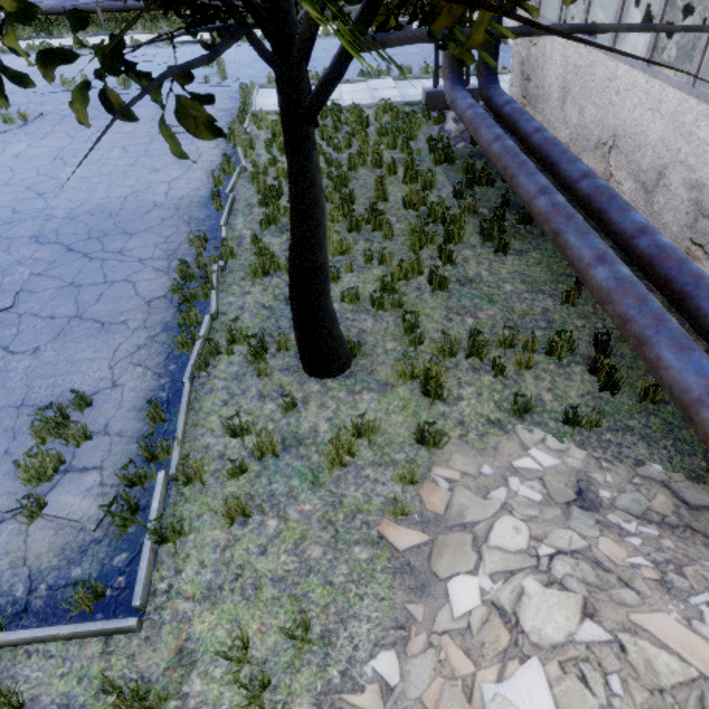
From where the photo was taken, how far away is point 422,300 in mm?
8248

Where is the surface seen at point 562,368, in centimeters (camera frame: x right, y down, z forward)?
(298, 19, 682)

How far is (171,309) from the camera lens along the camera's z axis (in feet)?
28.2

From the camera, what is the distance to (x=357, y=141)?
1376 centimetres

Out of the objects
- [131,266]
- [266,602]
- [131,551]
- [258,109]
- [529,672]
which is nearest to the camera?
[529,672]

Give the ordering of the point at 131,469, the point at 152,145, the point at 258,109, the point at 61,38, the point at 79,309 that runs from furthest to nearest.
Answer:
1. the point at 61,38
2. the point at 258,109
3. the point at 152,145
4. the point at 79,309
5. the point at 131,469

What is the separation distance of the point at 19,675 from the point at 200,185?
10210 millimetres

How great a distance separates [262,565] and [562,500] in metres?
3.25

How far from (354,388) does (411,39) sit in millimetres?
4294

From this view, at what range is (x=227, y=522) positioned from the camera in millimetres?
5427

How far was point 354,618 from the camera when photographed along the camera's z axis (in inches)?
187

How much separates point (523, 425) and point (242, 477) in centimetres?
348

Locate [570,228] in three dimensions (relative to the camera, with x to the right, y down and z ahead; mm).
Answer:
(3294, -1918, 7219)

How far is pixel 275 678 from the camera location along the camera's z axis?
4466 mm

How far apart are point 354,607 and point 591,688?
86.8 inches

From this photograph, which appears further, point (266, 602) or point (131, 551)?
point (131, 551)

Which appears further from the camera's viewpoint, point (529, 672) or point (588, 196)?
point (588, 196)

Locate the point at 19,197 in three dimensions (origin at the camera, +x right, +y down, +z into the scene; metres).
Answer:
(-7.74, -3.68, 12.33)

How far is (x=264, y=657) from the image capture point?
181 inches

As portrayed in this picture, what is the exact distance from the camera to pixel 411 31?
3.78m

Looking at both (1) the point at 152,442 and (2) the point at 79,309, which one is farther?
(2) the point at 79,309

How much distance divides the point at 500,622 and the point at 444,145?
37.7 feet

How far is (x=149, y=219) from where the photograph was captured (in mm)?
11087
